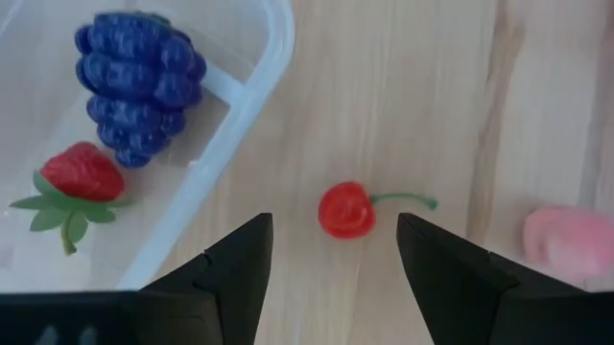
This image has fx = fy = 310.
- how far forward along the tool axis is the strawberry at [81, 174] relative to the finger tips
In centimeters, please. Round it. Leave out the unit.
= 3
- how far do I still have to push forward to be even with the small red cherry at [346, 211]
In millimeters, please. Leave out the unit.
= 24
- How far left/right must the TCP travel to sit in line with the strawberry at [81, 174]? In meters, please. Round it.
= left by 0.11
